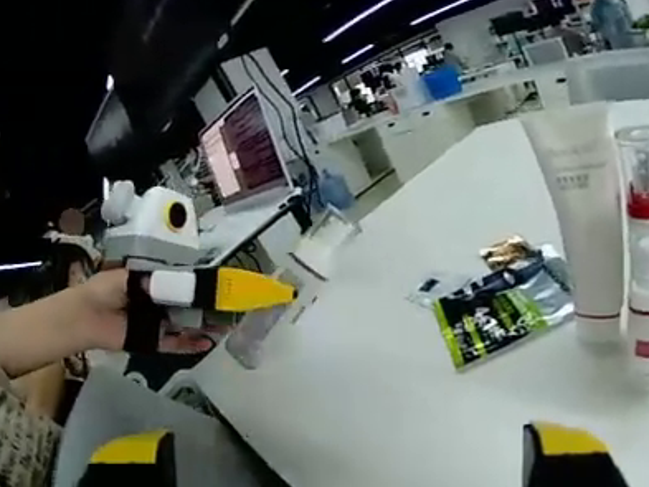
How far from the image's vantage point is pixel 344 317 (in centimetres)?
45.4

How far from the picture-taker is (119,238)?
0.24 meters

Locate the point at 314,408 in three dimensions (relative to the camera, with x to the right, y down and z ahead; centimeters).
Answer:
(-1.2, 16.7, 32.4)

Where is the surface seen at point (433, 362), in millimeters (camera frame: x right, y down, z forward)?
(102, 111, 301)

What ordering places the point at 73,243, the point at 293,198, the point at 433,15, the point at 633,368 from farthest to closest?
1. the point at 433,15
2. the point at 73,243
3. the point at 293,198
4. the point at 633,368

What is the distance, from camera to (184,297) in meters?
0.21

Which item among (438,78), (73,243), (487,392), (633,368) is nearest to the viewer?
(633,368)

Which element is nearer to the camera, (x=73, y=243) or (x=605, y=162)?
(x=605, y=162)

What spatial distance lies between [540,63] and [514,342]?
10.927 feet

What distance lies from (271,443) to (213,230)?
605 millimetres

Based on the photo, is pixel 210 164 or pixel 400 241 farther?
pixel 210 164

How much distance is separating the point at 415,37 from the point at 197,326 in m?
6.08

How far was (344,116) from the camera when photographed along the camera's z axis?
12.962 ft

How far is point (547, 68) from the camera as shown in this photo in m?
2.06

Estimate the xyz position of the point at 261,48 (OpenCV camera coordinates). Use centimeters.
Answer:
(-97.2, -294.4, 457.9)

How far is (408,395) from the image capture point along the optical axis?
0.919 ft

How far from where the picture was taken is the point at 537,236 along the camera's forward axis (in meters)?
0.38

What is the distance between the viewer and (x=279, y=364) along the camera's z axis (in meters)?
0.43

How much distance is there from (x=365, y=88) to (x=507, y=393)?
18.261ft

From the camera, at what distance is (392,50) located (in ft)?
16.78

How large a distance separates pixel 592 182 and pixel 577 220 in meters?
0.03

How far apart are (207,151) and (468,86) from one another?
2.58m
